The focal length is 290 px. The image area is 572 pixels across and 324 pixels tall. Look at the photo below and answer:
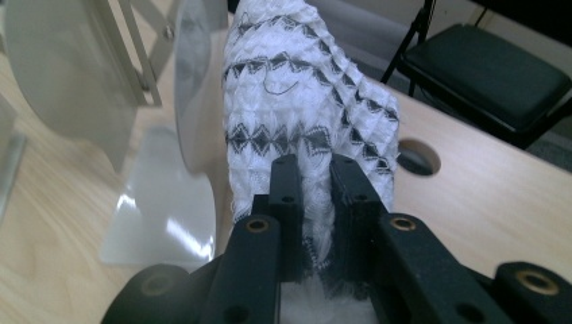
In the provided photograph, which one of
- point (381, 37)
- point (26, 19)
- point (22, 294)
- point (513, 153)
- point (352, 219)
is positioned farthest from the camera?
point (381, 37)

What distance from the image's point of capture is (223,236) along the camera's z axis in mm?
226

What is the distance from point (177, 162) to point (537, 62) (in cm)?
108.3

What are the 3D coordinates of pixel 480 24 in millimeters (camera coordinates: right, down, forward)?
(736, -514, 1095)

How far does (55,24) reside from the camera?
15.5 centimetres

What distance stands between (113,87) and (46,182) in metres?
0.10

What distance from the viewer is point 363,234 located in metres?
0.07

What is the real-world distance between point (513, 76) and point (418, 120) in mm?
717

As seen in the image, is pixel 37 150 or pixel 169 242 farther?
pixel 37 150

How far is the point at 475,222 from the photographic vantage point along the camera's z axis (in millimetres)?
256

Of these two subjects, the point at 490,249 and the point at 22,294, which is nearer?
the point at 22,294

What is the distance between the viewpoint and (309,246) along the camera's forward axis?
8.8 centimetres

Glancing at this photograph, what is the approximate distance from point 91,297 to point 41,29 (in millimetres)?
163

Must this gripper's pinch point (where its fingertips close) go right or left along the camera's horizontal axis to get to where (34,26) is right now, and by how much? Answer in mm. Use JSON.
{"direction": "left", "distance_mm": 129}

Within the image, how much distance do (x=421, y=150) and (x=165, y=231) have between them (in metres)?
0.26

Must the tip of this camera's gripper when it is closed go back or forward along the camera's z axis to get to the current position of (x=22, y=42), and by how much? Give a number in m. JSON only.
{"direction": "forward", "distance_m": 0.020}

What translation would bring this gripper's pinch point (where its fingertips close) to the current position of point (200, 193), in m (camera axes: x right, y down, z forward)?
(-0.080, 0.021, 0.134)

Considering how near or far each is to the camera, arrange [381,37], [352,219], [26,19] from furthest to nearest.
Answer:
[381,37] > [26,19] > [352,219]

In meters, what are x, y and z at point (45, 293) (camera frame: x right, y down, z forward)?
(-0.158, 0.087, 0.191)

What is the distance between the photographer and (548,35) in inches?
23.74

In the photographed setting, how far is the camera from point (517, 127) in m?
0.71

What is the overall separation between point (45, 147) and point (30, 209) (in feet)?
0.21

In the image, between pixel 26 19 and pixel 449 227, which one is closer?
pixel 26 19

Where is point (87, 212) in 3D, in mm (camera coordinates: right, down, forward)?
(-155, 40, 227)

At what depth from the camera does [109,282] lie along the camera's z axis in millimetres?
199

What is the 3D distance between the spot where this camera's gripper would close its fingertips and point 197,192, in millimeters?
159

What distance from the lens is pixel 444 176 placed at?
0.28 meters
